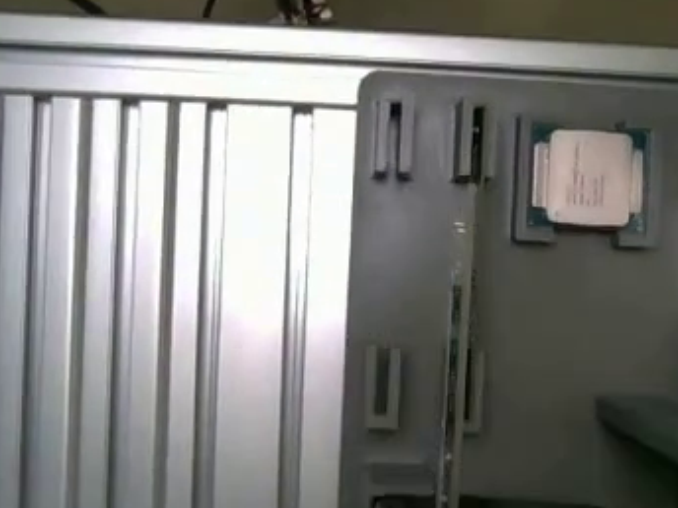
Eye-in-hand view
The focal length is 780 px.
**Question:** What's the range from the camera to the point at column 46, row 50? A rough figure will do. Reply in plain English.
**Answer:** Close to 37 cm.

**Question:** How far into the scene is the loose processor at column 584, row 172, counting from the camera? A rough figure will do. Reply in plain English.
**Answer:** Close to 34 cm.

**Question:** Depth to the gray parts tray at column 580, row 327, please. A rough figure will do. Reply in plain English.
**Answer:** It's roughly 35 cm from the lens.

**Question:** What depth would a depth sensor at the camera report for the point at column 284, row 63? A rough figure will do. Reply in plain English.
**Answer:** 37 cm from the camera.

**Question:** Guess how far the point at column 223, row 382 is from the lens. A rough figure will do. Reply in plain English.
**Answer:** Roughly 36 cm from the viewpoint.

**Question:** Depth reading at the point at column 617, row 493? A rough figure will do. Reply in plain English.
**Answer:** Roughly 35 cm.

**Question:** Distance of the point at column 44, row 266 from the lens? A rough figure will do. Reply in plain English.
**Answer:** 36 cm.

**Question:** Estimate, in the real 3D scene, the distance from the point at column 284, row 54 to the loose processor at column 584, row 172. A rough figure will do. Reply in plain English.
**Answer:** 15 cm

